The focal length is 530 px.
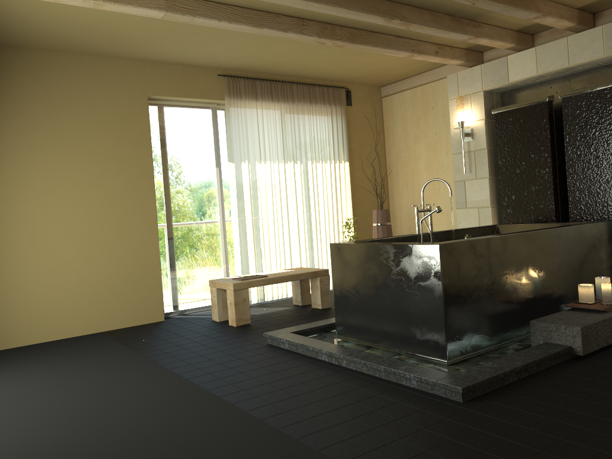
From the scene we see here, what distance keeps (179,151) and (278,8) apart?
212 centimetres

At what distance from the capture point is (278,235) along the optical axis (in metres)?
6.23

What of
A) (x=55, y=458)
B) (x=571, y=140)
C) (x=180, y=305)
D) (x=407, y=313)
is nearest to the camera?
(x=55, y=458)

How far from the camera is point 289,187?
6320 mm

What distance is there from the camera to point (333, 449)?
220cm

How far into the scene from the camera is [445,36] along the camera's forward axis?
4843 millimetres

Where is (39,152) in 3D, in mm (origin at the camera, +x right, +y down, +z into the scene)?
(-2426, -625, 4818)

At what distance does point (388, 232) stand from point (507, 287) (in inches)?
107

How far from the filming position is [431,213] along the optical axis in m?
4.42

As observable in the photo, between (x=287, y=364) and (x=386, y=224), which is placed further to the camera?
(x=386, y=224)

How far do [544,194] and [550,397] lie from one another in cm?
300

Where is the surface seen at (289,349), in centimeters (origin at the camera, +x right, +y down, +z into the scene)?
(-12, 94, 388)

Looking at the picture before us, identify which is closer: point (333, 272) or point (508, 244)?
point (508, 244)

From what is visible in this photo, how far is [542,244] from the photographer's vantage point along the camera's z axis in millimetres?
3779

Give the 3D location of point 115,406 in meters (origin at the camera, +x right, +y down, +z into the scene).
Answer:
(-1.06, 1.02, 2.93)

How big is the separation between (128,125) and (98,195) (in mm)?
765

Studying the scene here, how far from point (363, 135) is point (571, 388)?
191 inches

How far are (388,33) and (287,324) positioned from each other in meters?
2.92

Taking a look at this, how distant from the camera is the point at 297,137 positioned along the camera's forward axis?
6.43 meters

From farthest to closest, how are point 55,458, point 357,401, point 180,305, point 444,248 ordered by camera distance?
point 180,305 → point 444,248 → point 357,401 → point 55,458

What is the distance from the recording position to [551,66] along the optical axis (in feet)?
16.3

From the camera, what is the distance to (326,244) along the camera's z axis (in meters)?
6.63

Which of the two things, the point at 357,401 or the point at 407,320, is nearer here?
the point at 357,401
